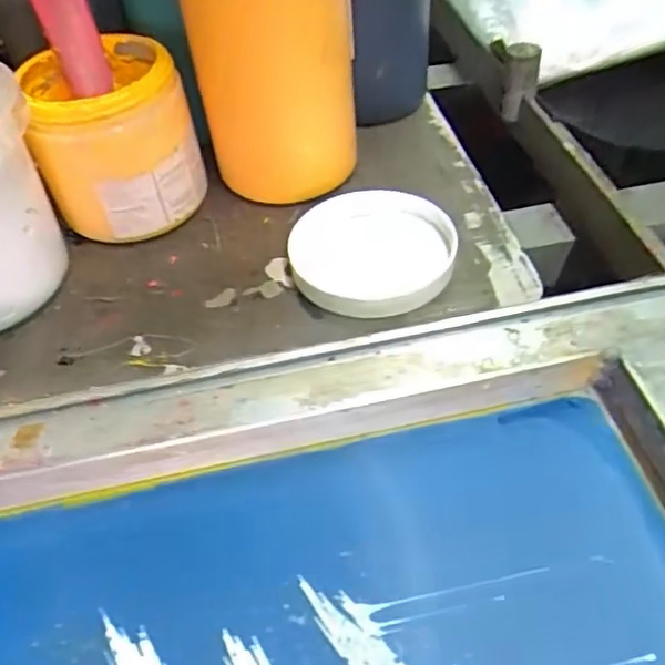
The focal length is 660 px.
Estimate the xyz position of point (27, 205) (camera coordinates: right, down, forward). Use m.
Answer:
(-0.157, -0.065, 0.343)

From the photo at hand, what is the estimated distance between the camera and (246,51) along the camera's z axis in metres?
0.437

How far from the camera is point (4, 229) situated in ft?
1.096

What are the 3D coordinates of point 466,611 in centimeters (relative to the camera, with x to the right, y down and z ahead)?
(5.0, 10.4, 24.8)

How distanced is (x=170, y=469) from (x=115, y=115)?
0.634ft

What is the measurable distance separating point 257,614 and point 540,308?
0.615ft

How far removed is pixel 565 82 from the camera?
523 mm

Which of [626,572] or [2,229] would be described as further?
[2,229]

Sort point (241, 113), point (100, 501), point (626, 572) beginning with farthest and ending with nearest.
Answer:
point (241, 113) → point (100, 501) → point (626, 572)

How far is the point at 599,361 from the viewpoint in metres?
0.299

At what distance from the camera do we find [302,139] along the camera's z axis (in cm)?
55.1

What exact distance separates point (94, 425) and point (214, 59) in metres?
0.277

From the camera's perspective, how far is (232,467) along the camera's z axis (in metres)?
0.298

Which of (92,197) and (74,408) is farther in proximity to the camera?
(92,197)

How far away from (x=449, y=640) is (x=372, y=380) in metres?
0.107

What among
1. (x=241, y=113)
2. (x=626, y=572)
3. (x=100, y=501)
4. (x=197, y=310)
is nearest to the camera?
(x=626, y=572)

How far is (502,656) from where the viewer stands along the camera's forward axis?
0.775 feet

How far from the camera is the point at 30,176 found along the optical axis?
351mm

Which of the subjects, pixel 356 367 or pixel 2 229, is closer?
pixel 356 367

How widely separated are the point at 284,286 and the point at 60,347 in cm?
12.6

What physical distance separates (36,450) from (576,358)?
239mm

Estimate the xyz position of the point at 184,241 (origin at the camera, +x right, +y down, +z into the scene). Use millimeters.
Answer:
(-91, -56, 410)

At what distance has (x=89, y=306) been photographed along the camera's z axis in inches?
15.00
